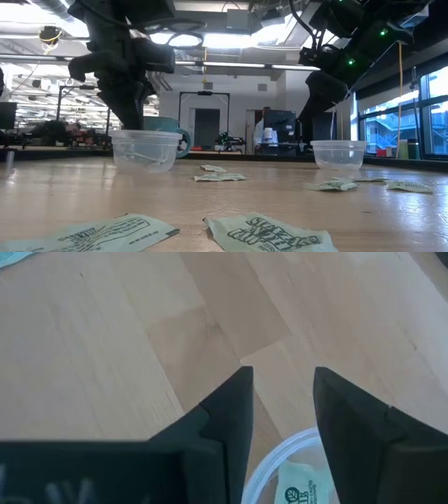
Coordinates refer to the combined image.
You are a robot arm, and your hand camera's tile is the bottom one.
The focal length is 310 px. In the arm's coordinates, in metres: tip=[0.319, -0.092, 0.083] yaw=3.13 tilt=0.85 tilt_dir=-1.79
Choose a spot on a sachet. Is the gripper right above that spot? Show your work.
Sachet: pixel (297, 491)
Going straight down, the gripper lands at: (237, 431)
Error right in the picture ≈ 0.038 m
Error up in the picture ≈ -0.034 m
Picture right, in the arm's axes = (cos(yaw), sin(yaw)) = (cos(3.13), sin(3.13)) = (-1.000, 0.012)
Picture up, in the arm's axes = (-sin(yaw), cos(yaw)) = (-0.012, -1.000)
Move = error right × picture right + error up × picture up = 0.038 × (-1.000, 0.012) + (-0.034) × (-0.012, -1.000) = (-0.038, 0.034) m
New position = tip + move = (0.319, -0.092) + (-0.038, 0.034) = (0.281, -0.058) m
Distance to move = √((-0.038)² + 0.034²) = 0.051 m
Lined up (within 0.02 m)? 0.051 ≥ 0.02, so no
